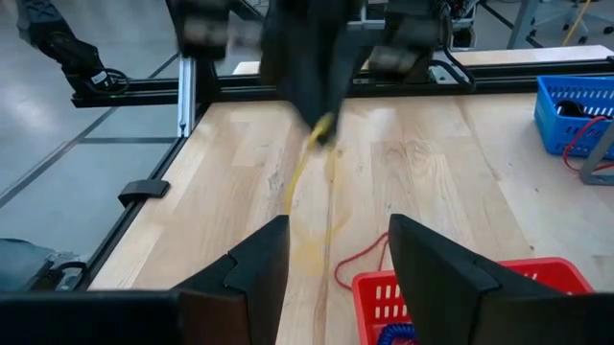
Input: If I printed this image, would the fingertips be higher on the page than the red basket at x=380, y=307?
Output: yes
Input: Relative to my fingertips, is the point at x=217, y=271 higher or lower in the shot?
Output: lower
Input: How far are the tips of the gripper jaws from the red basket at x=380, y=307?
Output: 15.8 cm
